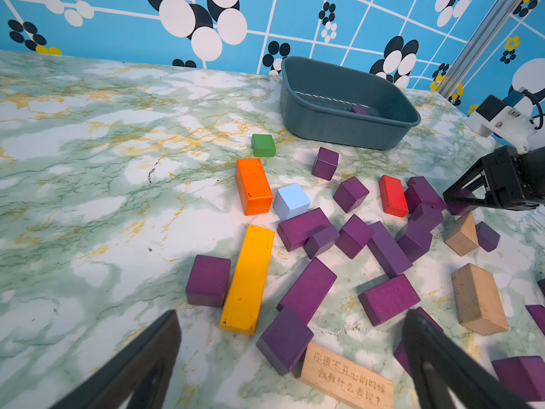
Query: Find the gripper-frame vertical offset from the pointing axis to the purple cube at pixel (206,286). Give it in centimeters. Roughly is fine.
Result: Move 6 cm down.
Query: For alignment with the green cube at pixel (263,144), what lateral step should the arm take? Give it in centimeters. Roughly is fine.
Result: 3 cm left, approximately.
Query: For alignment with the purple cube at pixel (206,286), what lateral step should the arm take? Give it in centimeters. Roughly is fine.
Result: 6 cm left, approximately.
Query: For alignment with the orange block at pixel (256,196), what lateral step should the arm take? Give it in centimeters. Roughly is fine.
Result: 3 cm left, approximately.
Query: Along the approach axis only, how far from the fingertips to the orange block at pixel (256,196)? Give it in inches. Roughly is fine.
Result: Around 6 in to go.
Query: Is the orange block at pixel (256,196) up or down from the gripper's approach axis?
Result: The gripper should go down.
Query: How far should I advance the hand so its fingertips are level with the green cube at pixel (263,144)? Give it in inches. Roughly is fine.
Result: Around 10 in to go.
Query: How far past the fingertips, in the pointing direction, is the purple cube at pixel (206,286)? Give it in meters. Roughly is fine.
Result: About 0.07 m along the axis.
